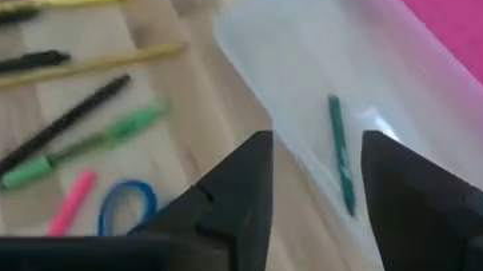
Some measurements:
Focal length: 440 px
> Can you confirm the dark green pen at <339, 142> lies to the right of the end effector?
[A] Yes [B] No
A
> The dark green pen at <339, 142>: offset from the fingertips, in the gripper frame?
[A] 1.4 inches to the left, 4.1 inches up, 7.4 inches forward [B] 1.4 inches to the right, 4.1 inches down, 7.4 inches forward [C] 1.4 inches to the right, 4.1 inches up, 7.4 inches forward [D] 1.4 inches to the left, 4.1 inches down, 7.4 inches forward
B
